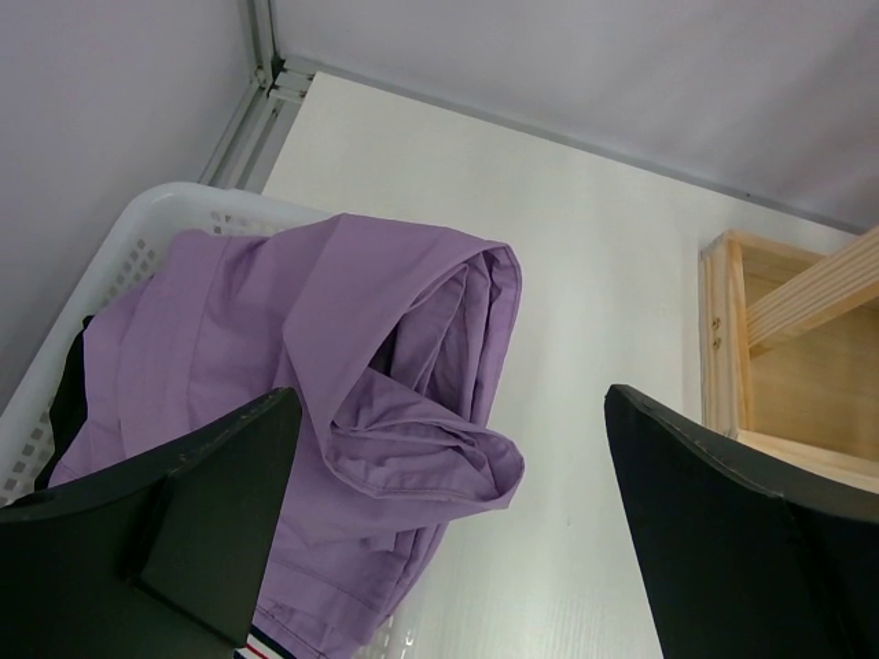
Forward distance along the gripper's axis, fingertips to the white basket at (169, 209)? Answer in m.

0.248 metres

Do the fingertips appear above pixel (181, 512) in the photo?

yes

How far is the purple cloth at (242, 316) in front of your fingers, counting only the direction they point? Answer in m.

0.133 metres

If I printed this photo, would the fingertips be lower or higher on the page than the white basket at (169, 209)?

lower

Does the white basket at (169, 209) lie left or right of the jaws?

left

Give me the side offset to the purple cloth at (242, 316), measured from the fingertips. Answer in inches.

left 5.0 inches

